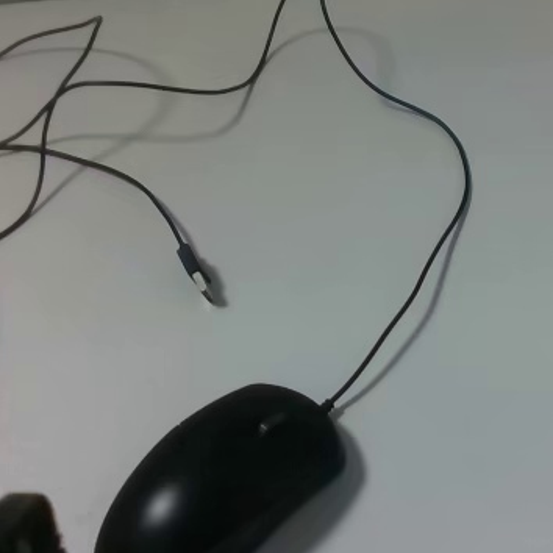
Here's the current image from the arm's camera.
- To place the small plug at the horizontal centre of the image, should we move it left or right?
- Right
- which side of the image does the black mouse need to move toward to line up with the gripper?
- Right
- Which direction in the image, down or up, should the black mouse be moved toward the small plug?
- Up
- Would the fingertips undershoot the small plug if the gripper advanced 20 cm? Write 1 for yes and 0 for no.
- 1
